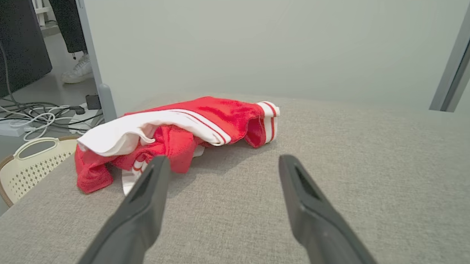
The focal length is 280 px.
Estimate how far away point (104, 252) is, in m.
0.066
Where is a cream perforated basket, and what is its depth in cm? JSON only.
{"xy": [21, 172], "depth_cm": 72.7}
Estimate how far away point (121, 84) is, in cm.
88.6
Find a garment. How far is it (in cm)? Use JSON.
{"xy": [171, 130], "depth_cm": 25.8}
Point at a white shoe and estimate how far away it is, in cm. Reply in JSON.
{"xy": [79, 74], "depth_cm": 159.6}
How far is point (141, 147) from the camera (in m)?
0.252
